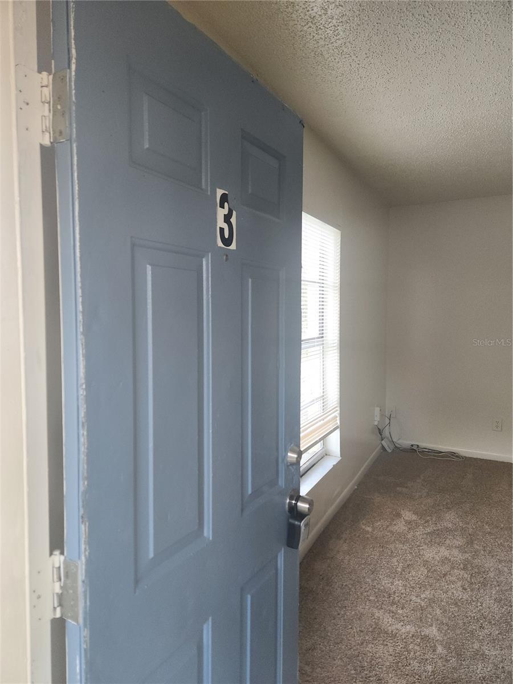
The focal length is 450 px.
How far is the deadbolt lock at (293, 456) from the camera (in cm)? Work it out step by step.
Edges: (294, 446), (294, 465)
Real size ~ 5.7 cm
Size in the image = 465 - 446 = 19 px
Distance = focal length * real size / size in the image = 450 * 5.7 / 19 = 135.0 cm
